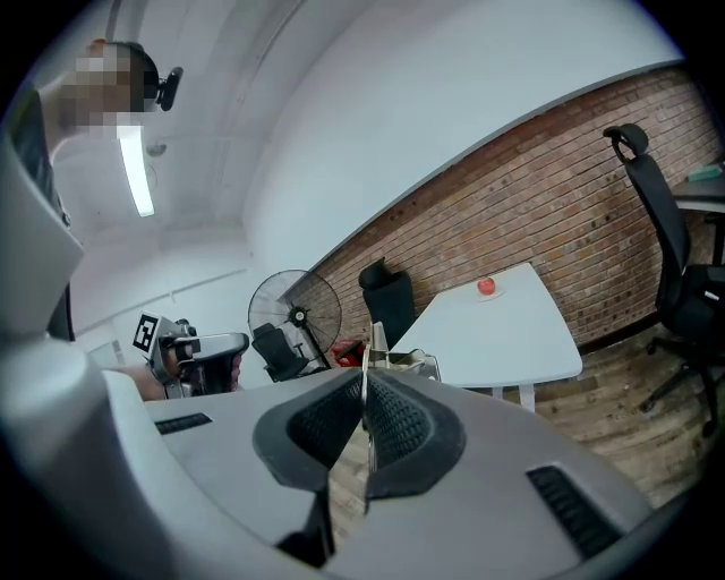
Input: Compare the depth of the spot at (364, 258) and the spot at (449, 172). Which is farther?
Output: the spot at (364, 258)
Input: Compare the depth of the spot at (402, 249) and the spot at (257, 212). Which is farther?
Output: the spot at (257, 212)
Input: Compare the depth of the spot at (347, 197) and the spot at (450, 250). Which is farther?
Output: the spot at (347, 197)
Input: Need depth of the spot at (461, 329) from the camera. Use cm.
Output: 58 cm
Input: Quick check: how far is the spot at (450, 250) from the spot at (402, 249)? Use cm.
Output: 34 cm
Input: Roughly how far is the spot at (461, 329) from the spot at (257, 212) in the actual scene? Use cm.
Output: 280 cm
